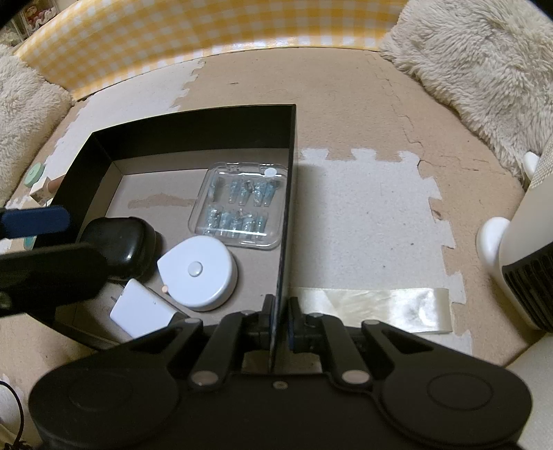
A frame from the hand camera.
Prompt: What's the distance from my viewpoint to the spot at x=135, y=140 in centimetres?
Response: 19.6 cm.

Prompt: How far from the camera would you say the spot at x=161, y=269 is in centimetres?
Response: 16.9 cm.

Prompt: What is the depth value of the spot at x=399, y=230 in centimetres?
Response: 18.9 cm.

